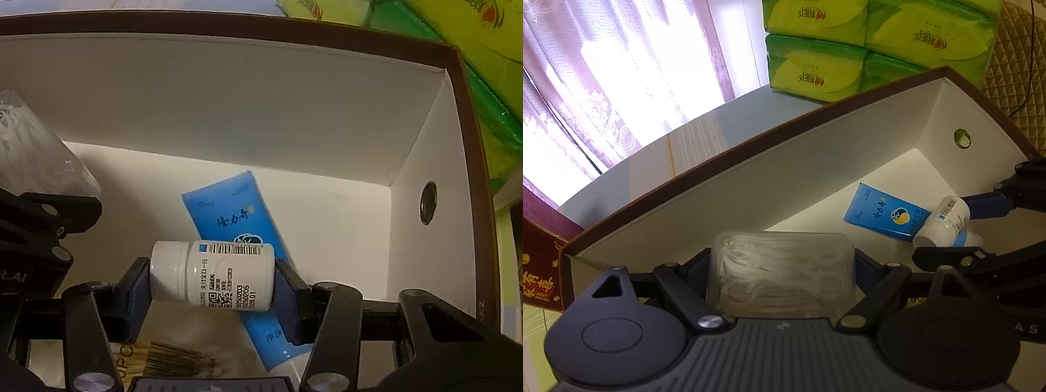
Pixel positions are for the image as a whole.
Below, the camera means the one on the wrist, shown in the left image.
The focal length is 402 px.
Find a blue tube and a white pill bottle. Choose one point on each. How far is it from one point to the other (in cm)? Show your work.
Blue tube: pixel (238, 224), depth ~ 22.4 cm
White pill bottle: pixel (214, 276), depth ~ 12.3 cm
Gap across the image ~ 1.5 cm
Depth gap = 22.4 - 12.3 = 10.1 cm
Straight-line distance = sqrt(gap across the image**2 + depth gap**2) = sqrt(1.5**2 + 10.1**2) = 10.2 cm
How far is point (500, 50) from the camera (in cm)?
14.2
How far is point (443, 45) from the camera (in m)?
0.14
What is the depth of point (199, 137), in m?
0.23
